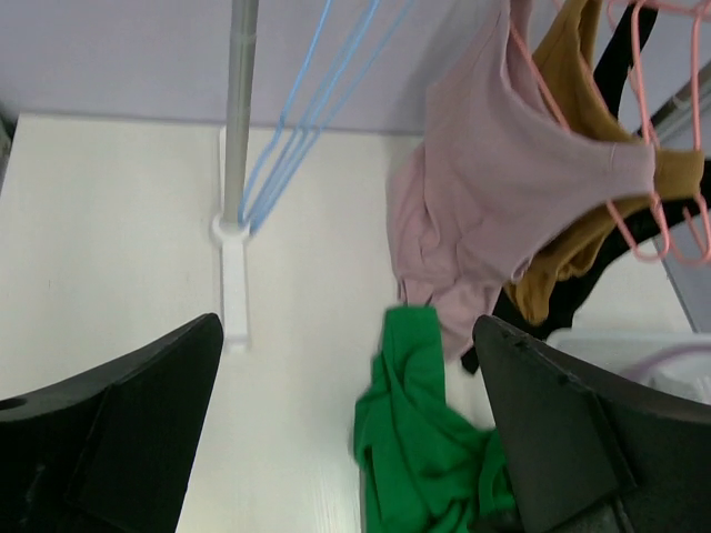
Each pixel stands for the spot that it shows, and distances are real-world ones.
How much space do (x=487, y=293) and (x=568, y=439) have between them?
1.921ft

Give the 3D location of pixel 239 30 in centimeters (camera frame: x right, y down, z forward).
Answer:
(-9.5, -19.4, 34.7)

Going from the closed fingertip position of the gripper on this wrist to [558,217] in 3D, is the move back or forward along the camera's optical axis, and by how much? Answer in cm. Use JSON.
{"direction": "forward", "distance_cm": 33.4}

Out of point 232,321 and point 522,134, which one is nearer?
point 522,134

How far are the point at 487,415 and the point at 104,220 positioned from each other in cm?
61.2

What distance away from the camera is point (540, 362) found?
0.100 meters

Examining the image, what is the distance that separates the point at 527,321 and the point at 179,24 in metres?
0.641

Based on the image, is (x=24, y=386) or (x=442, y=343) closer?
(x=24, y=386)

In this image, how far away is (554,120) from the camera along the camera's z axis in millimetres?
470

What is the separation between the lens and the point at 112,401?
0.082 metres

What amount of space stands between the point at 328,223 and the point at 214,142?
9.10 inches

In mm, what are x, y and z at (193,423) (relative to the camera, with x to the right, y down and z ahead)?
(-47, 44, 123)

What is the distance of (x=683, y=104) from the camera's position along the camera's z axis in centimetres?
50.1

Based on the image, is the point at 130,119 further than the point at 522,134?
Yes

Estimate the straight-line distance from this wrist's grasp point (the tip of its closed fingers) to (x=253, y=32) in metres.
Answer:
0.310

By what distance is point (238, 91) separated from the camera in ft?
1.322

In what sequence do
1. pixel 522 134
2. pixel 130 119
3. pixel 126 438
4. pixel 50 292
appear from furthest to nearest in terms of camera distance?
pixel 130 119
pixel 50 292
pixel 522 134
pixel 126 438

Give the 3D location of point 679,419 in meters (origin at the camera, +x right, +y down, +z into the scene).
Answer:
(0.047, 0.022, 0.063)

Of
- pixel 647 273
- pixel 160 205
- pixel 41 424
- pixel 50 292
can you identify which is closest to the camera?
pixel 41 424

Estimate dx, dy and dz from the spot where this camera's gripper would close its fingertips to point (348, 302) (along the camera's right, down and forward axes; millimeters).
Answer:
(-11, 28, 494)

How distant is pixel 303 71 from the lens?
0.635 m

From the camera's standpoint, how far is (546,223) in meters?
0.500

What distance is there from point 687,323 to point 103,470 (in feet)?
3.128

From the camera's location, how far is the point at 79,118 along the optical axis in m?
0.668

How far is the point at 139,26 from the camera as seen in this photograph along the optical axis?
550mm

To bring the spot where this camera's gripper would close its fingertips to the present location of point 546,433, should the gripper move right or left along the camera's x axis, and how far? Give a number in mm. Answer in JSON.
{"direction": "right", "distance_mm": 45}

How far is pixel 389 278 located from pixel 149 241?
355 mm
